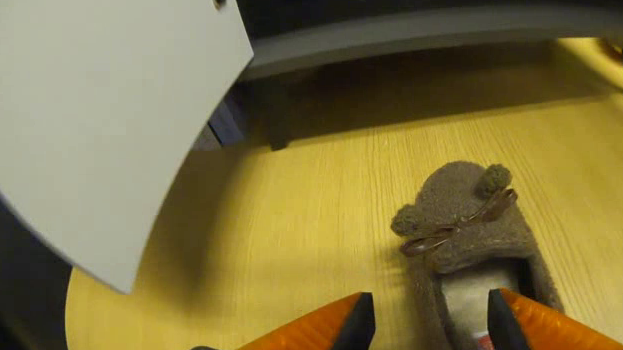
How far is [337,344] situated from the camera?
4.05 inches

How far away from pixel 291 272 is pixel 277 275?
13 mm

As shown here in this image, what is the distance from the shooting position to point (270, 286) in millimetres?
258

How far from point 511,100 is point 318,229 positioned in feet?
0.884

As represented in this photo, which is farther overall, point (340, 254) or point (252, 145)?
point (252, 145)

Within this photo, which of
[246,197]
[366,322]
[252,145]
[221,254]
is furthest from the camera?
[252,145]

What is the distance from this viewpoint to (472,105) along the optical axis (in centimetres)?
32.2

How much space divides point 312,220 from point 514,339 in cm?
22.1

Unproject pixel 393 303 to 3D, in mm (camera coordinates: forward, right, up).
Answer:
(211, 52, -107)

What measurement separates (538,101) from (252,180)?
345mm

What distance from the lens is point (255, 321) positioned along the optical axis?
23.9 cm

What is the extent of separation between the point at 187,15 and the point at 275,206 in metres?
0.212

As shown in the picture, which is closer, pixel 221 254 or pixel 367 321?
pixel 367 321

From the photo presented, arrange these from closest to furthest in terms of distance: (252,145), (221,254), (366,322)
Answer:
(366,322), (221,254), (252,145)

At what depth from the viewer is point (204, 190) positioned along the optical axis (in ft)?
1.242

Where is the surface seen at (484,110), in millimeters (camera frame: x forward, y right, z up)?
(308, 188, 82)

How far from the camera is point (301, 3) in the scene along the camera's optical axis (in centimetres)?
43.7

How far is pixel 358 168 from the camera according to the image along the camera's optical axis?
31.8 cm

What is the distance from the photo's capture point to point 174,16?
17.9 centimetres

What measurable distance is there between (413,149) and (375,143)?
0.145 ft

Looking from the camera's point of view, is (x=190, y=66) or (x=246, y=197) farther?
(x=246, y=197)

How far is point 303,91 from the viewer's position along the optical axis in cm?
46.3

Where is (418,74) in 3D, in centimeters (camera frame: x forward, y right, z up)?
(40.2, 14.2, 15.8)
